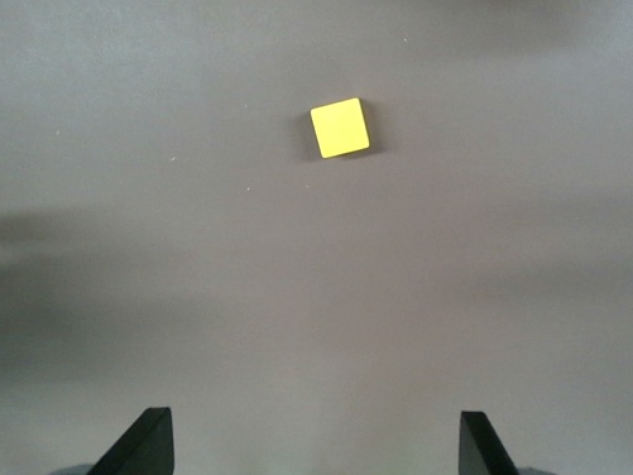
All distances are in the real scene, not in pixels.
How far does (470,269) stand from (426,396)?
17.9 cm

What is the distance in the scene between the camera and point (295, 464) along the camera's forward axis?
0.666 m

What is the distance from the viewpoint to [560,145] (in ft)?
1.695

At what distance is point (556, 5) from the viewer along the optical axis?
1.574 feet

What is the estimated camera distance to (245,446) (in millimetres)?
665

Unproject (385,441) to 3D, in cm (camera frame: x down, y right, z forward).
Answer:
(27.3, 9.3, 64.3)

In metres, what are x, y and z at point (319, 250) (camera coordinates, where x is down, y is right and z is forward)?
(0.016, 0.004, 0.577)

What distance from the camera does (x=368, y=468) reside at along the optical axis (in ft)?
2.158

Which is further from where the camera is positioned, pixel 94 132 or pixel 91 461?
pixel 91 461

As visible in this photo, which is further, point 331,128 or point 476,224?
point 476,224

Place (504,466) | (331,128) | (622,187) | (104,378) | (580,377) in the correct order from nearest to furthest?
(504,466) → (331,128) → (622,187) → (580,377) → (104,378)

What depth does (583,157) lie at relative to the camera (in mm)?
517

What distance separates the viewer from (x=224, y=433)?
66.2 centimetres

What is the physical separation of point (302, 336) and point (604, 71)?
45.3 cm

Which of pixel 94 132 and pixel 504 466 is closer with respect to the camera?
pixel 504 466

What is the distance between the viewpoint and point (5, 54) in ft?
1.803

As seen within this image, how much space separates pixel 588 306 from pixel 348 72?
1.291ft

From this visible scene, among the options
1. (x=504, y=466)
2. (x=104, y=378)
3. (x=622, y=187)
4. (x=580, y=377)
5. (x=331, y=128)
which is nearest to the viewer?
(x=504, y=466)

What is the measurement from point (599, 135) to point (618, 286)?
182mm

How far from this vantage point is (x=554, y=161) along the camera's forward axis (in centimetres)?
52.2

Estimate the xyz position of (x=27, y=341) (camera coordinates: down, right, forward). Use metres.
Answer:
(0.134, -0.370, 0.650)

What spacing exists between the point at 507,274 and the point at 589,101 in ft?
0.688

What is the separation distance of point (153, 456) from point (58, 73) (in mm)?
529
